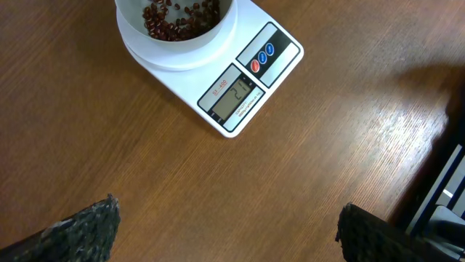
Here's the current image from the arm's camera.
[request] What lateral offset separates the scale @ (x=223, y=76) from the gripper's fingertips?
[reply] Left by 11 mm
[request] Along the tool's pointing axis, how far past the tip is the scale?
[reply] 217 mm
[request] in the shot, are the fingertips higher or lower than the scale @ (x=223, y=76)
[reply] Lower
